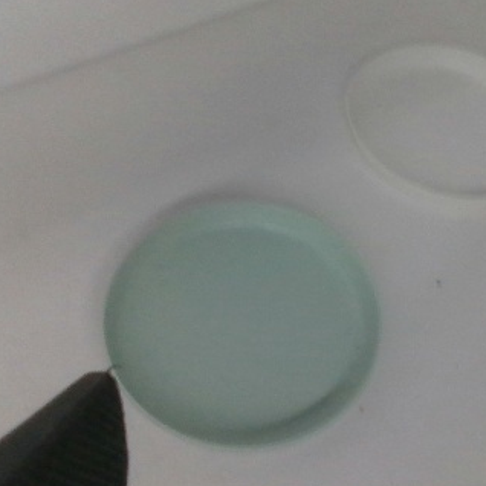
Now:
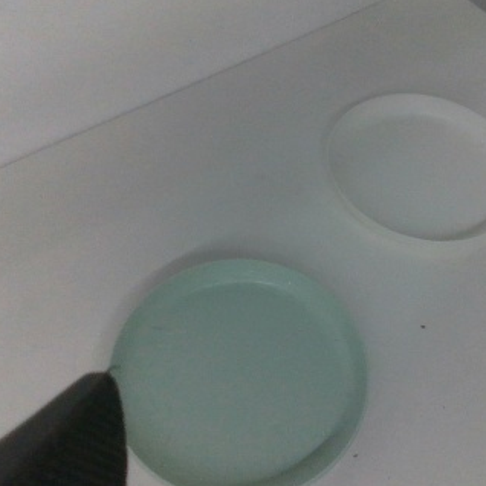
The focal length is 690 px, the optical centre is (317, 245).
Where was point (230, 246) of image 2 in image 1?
[241, 188]
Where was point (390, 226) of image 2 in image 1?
[410, 179]
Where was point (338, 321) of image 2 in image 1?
[350, 272]
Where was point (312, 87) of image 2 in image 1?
[335, 32]
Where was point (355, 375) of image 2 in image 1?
[365, 327]
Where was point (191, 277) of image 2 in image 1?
[199, 215]
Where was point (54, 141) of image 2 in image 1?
[62, 67]
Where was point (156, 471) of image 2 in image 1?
[153, 413]
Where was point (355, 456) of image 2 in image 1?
[361, 410]
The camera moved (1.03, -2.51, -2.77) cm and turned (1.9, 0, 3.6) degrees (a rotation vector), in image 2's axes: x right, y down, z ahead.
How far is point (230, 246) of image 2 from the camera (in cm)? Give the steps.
Match in image 1: (241, 188)
Lens distortion: small
Corrected for the turn = (241, 188) rotated by (-1.9, 0, -3.6) degrees = (238, 216)
Parallax in y = 216 - 246 = -30 px
Pixels from centre = 216 - 245 = -29 px
Depth = (focal length * move down - pixels from centre * move ahead) / parallax = (690 * (-2.51) - (-29) * (-2.77)) / (-30) = (-1731.9 - 80.33) / (-30) = -1812.23 / (-30) = 60.4 cm
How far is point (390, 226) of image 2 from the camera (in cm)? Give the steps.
Match in image 1: (410, 179)
Lens distortion: small
Corrected for the turn = (410, 179) rotated by (-1.9, 0, -3.6) degrees = (406, 196)
Parallax in y = 196 - 226 = -30 px
Pixels from centre = 196 - 245 = -49 px
Depth = (focal length * move down - pixels from centre * move ahead) / parallax = (690 * (-2.51) - (-49) * (-2.77)) / (-30) = (-1731.9 - 135.73) / (-30) = -1867.63 / (-30) = 62.3 cm
